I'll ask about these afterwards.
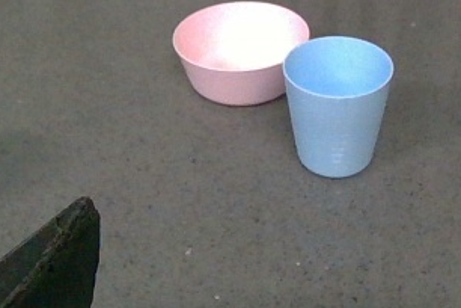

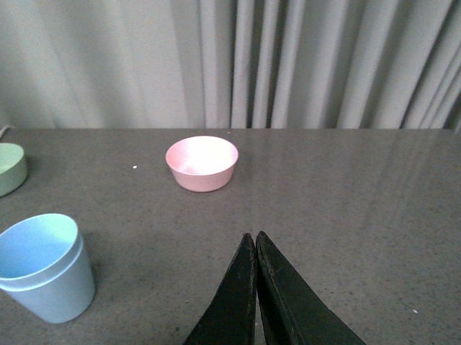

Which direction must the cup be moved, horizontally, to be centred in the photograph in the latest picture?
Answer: right
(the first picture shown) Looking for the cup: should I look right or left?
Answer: right
